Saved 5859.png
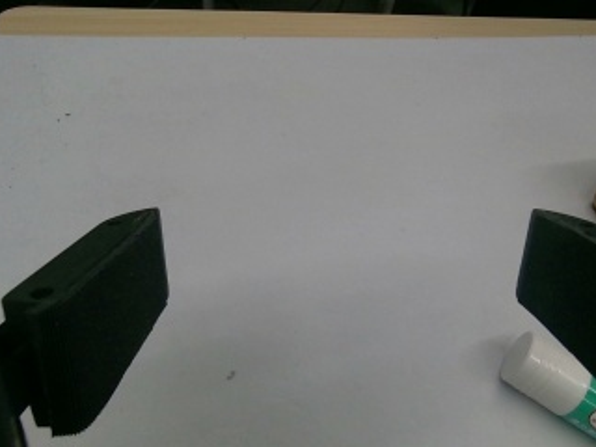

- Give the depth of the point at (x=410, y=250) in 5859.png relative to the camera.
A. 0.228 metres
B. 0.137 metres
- A
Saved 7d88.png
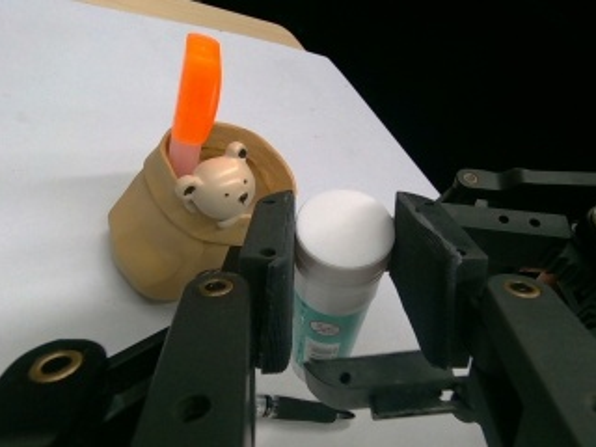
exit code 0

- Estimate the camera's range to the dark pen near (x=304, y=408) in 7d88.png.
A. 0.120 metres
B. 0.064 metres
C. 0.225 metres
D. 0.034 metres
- C
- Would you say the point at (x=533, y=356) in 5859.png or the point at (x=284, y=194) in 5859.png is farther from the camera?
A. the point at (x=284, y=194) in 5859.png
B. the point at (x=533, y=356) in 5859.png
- A
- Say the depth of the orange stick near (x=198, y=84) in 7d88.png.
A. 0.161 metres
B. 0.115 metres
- A
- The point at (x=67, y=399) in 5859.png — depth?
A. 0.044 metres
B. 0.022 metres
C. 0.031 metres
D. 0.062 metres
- D
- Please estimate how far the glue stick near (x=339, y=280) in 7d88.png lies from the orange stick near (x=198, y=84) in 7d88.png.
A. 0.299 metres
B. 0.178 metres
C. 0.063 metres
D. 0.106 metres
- D
